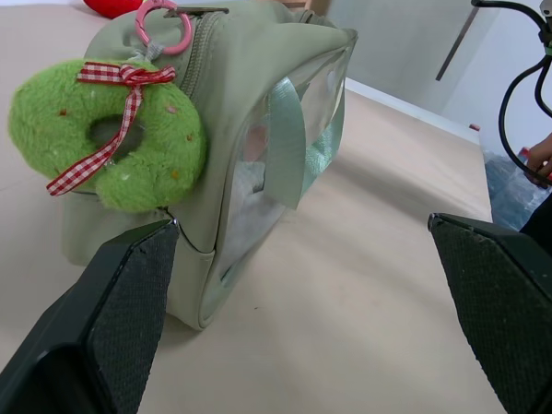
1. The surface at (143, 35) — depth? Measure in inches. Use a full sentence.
In camera coordinates, the surface at (143, 35) has a depth of 5.9 inches.
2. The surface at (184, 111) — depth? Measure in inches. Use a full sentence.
In camera coordinates, the surface at (184, 111) has a depth of 5.6 inches.
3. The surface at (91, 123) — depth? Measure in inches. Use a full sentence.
In camera coordinates, the surface at (91, 123) has a depth of 5.2 inches.
